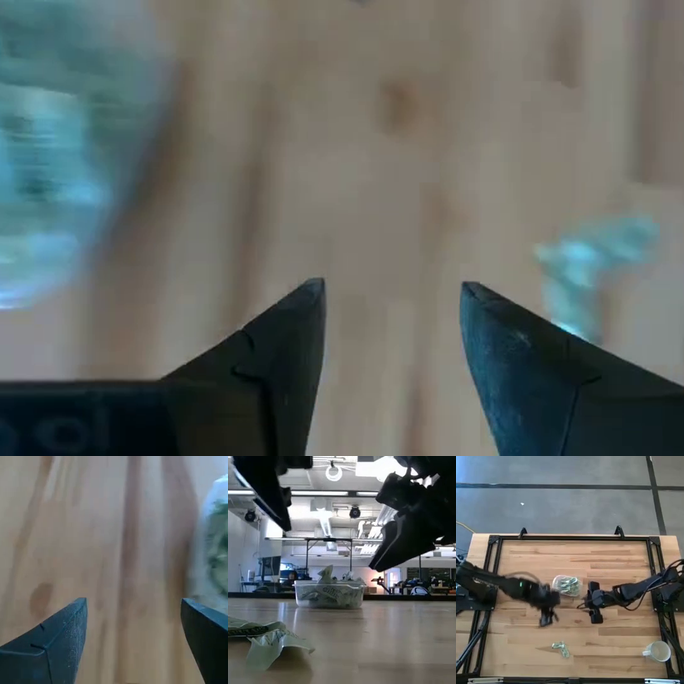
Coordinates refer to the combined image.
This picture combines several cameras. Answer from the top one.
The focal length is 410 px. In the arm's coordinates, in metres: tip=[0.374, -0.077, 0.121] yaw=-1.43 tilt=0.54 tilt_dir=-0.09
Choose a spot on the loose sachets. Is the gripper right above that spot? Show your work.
Loose sachets: at (594, 260)
Going straight down, the gripper lands at: (351, 305)
Error right in the picture ≈ 0.144 m
Error up in the picture ≈ 0.025 m
Picture right, in the arm's axes = (cos(yaw), sin(yaw)) = (cos(-1.43), sin(-1.43)) = (0.140, -0.990)
Picture up, in the arm's axes = (-sin(yaw), cos(yaw)) = (0.990, 0.140)
Move = error right × picture right + error up × picture up = 0.144 × (0.140, -0.990) + 0.025 × (0.990, 0.140) = (0.045, -0.139) m
Goal = tip + move = (0.374, -0.077) + (0.045, -0.139) = (0.419, -0.216) m
Distance to move = √(0.045² + (-0.139)²) = 0.146 m
Lined up (within 0.02 m)? 0.146 ≥ 0.02, so no
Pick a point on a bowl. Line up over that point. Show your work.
Bowl: at (29, 165)
Going straight down, the gripper lands at: (351, 305)
Error right in the picture ≈ -0.140 m
Error up in the picture ≈ 0.057 m
Picture right, in the arm's axes = (cos(yaw), sin(yaw)) = (cos(-1.43), sin(-1.43)) = (0.140, -0.990)
Picture up, in the arm's axes = (-sin(yaw), cos(yaw)) = (0.990, 0.140)
Move = error right × picture right + error up × picture up = -0.140 × (0.140, -0.990) + 0.057 × (0.990, 0.140) = (0.037, 0.147) m
Goal = tip + move = (0.374, -0.077) + (0.037, 0.147) = (0.411, 0.070) m
Distance to move = √(0.037² + 0.147²) = 0.152 m
Lined up before moving (within 0.02 m)? 0.152 ≥ 0.02, so no
